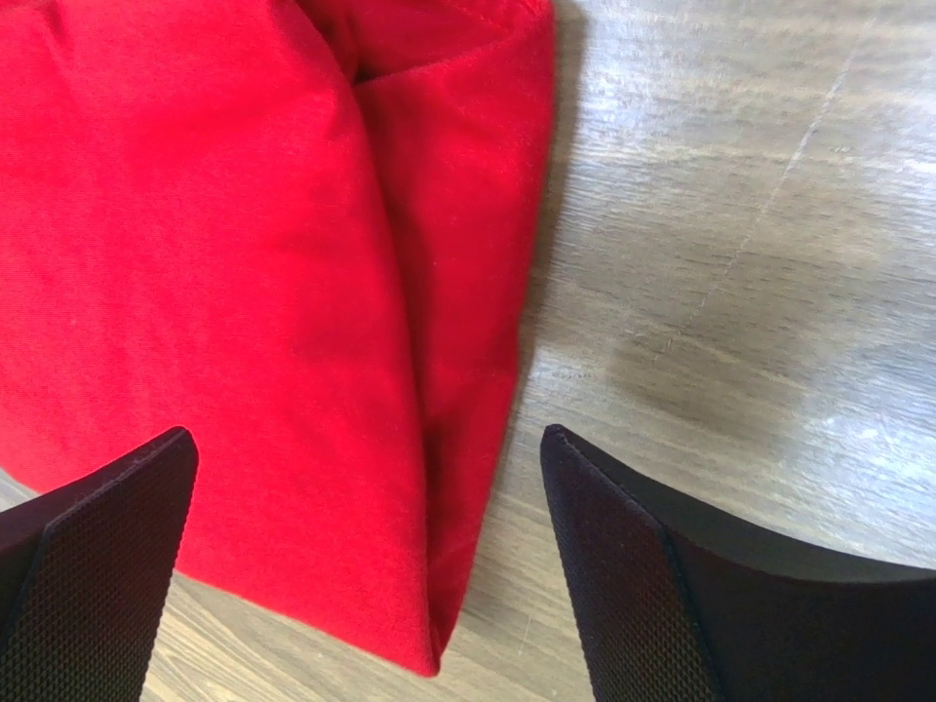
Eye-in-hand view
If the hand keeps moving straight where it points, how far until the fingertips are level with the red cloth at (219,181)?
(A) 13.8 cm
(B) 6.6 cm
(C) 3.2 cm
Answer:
B
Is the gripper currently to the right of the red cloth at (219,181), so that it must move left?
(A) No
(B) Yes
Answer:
B
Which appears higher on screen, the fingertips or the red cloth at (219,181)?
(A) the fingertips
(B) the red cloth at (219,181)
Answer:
B
